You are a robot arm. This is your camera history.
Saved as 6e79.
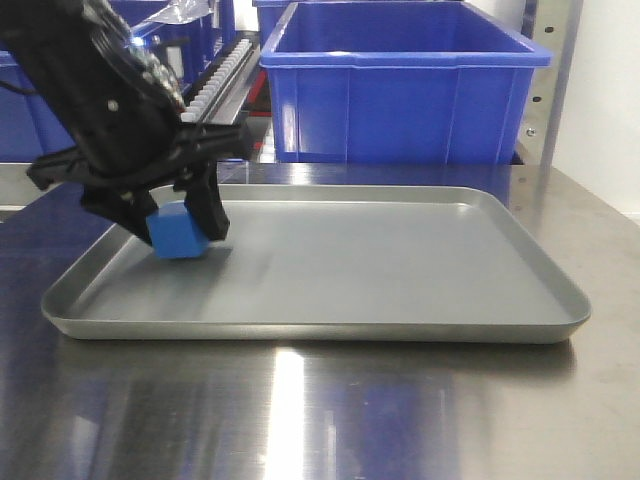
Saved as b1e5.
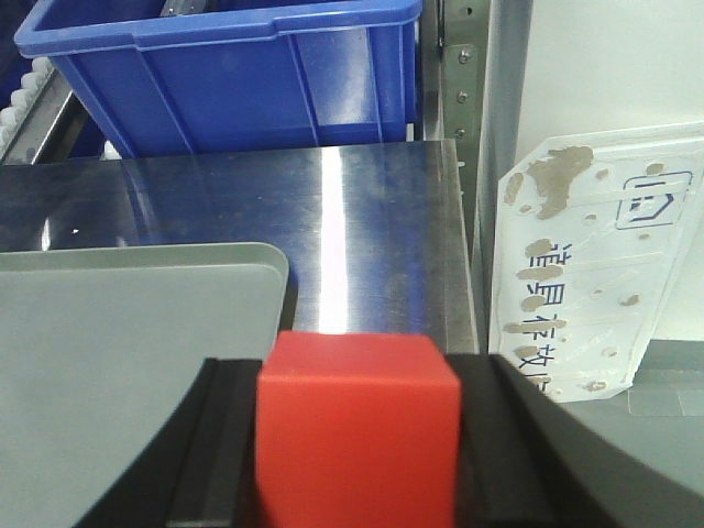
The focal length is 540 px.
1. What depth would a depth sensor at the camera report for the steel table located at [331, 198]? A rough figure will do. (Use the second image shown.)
around 471 millimeters
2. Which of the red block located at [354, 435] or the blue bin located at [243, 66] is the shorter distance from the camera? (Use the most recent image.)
the red block
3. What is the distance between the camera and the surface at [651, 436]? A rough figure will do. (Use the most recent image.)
around 1073 millimeters
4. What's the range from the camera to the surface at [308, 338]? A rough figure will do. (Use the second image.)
around 108 millimeters
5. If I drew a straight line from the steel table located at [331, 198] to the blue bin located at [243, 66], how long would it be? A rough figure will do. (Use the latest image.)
around 136 millimeters
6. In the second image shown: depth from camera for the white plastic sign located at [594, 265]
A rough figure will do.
around 875 millimeters
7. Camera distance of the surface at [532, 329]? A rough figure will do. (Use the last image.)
around 985 millimeters
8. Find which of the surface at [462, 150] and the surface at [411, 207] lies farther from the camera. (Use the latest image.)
the surface at [462, 150]
